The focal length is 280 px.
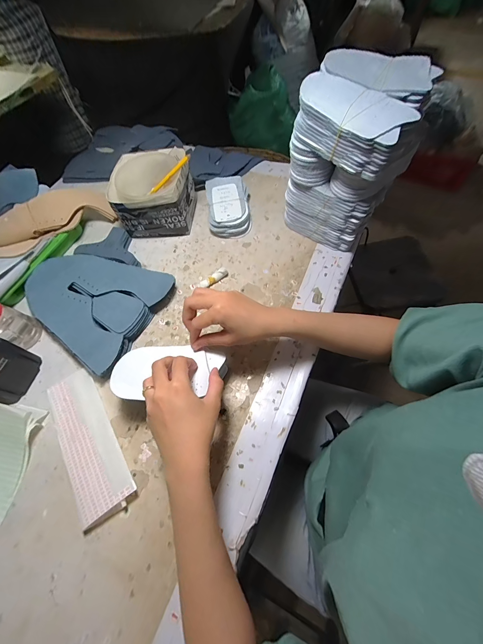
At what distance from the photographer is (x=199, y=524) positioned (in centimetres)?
26.5

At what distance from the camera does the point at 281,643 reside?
0.918ft

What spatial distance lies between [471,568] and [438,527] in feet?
0.09

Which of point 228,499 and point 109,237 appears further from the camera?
point 109,237

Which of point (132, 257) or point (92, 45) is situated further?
point (92, 45)

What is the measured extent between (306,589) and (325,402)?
0.30m

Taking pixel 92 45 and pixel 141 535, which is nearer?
pixel 141 535

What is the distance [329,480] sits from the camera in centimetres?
36.8

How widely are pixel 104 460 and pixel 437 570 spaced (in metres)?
0.36

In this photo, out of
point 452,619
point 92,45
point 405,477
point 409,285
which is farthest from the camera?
point 92,45

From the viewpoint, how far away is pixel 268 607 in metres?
0.86

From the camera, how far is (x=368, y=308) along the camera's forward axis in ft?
2.62

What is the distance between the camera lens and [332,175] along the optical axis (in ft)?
1.41

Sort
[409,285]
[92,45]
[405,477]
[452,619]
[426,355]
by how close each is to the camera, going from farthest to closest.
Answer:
[92,45]
[409,285]
[426,355]
[405,477]
[452,619]

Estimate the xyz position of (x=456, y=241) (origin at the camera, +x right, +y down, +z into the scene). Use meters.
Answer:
(1.166, -0.438, 1.498)

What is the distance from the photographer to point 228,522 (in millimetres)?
336

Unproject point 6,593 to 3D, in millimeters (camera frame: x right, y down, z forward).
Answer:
(-272, 315, 321)

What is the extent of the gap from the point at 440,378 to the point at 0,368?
564 mm

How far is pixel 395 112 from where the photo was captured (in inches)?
12.89

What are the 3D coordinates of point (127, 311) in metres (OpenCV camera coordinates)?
(-0.188, -0.017, 0.457)

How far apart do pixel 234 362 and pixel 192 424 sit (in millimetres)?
157

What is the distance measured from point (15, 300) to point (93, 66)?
1.80 meters

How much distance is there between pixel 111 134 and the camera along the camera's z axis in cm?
73.7
